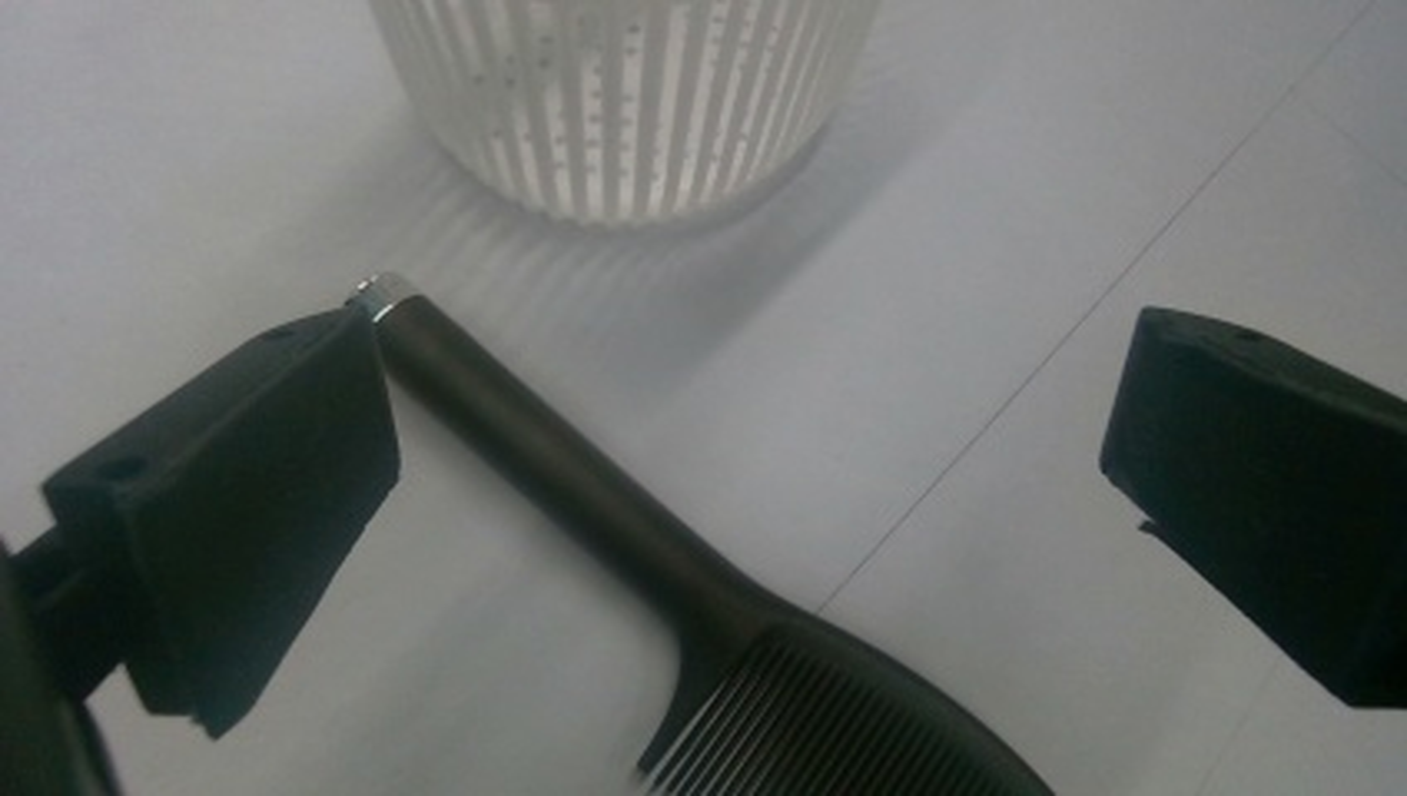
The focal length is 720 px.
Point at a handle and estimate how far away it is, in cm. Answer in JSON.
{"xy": [443, 366], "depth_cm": 15.5}
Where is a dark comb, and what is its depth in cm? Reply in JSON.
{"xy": [804, 718], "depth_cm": 15.2}
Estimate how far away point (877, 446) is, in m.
0.183
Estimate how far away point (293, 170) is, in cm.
18.4
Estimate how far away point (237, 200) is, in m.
0.179
